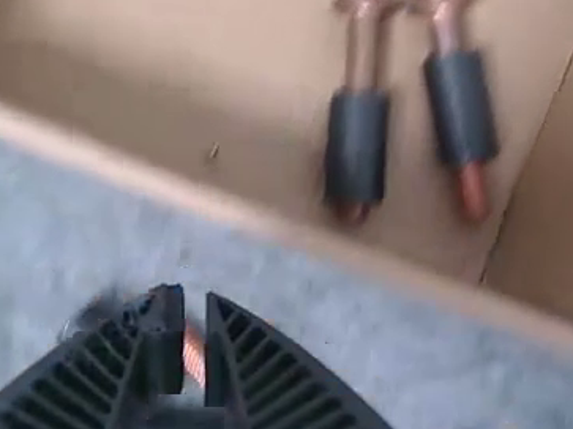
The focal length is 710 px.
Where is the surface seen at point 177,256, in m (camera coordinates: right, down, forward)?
(-0.035, 0.013, 0.226)

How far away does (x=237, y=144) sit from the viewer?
22.6cm

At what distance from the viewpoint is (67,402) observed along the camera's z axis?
99mm

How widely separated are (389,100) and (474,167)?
0.109 feet

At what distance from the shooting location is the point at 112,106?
22.2 centimetres

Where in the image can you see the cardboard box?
(37,134)

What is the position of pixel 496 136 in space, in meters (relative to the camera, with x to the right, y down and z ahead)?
(0.063, -0.024, 0.220)

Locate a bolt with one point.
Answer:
[188, 358]

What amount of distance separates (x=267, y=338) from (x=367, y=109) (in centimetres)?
11.6

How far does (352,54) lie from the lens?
8.89 inches

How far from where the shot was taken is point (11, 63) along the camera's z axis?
8.58 inches

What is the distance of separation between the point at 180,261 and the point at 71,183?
0.139ft

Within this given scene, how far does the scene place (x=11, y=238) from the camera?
22.0 cm

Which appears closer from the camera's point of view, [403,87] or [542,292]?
[542,292]

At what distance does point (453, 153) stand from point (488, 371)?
0.07 metres

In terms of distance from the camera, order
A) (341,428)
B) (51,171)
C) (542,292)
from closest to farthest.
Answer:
1. (341,428)
2. (542,292)
3. (51,171)

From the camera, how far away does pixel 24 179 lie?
220 mm

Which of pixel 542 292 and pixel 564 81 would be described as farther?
pixel 564 81

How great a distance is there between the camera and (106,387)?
10.5cm
